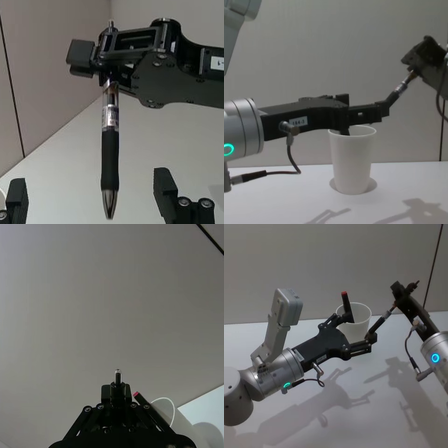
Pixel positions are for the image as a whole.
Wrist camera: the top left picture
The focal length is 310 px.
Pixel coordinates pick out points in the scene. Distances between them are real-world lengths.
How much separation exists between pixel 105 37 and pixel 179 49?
0.174 feet

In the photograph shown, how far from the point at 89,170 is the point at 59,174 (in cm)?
5.0

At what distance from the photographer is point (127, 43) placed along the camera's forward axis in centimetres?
20.5

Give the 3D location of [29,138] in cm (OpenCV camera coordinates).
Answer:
(-15.5, 5.1, 57.3)

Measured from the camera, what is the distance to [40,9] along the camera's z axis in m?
0.539

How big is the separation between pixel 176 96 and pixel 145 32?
6.2cm

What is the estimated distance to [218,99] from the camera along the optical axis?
228mm

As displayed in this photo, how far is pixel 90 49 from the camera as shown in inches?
9.15

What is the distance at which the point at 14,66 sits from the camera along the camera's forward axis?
50.4 centimetres

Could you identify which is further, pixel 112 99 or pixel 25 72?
pixel 25 72

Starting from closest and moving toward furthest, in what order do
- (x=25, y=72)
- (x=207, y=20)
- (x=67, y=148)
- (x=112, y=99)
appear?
(x=112, y=99)
(x=25, y=72)
(x=67, y=148)
(x=207, y=20)

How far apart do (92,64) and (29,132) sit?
376mm

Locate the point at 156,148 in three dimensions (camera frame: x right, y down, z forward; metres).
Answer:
(0.081, 0.065, 0.584)

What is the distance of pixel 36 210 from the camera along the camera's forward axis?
17.11 inches

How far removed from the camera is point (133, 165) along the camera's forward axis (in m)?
0.536

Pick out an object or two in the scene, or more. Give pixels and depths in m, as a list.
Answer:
- black pen [108, 149]: 0.199 m

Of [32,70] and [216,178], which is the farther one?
[32,70]

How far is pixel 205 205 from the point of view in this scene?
16.5 centimetres
